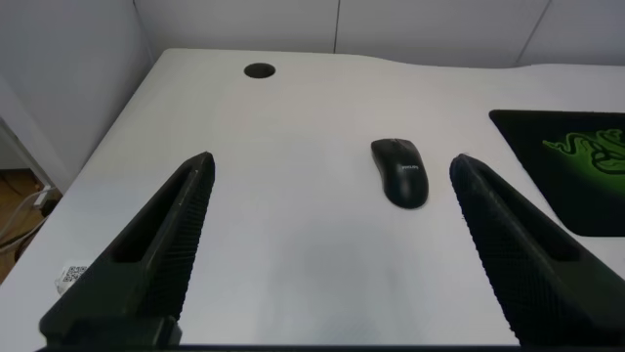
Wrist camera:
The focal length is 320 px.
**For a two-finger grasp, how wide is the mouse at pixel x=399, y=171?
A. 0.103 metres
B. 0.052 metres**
B.

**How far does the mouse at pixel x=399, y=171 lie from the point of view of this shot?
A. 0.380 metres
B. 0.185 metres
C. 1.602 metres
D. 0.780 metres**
A.

